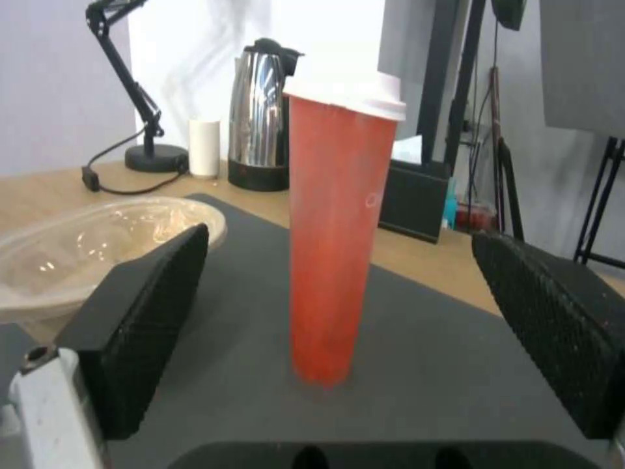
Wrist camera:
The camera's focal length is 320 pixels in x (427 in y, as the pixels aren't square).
**Would you say the surface at x=543, y=204 or the cup at x=338, y=240 is farther from the camera?**
surface at x=543, y=204

**Where along the depth axis is the surface at x=150, y=210, counting from the camera in mm? Leave out the unit.**
366

**Kindly provide the distance between the cup at x=338, y=240 and the surface at x=321, y=422. Report lengths in mm. Leave out the unit.**
108

**Of the two, the surface at x=97, y=250 and the surface at x=483, y=178, which one is farther back?**
surface at x=483, y=178

**The surface at x=188, y=43 vs the surface at x=321, y=422, which is nearer the lens?**
surface at x=321, y=422

**Not the pixel distance, the real one: how far is the surface at x=483, y=178 from the surface at x=97, y=250 in mm? Leave out the unit.**
2711

